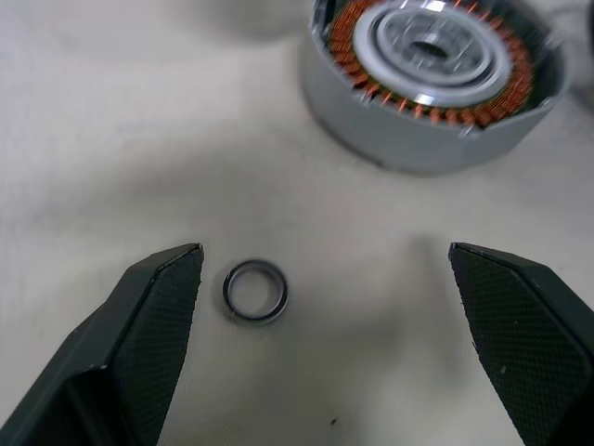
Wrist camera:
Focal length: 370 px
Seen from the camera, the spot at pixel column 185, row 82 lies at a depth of 15 centimetres.
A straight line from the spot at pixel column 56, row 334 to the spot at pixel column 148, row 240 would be 3 centimetres long.
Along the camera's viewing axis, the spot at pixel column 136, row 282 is 7 centimetres out.
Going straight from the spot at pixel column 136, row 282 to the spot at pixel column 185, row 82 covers 10 centimetres.
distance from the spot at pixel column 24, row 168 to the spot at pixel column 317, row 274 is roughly 11 centimetres
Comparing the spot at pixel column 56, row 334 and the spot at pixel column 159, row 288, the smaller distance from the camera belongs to the spot at pixel column 159, row 288.
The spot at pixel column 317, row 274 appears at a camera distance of 11 centimetres.
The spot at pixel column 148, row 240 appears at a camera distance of 11 centimetres.
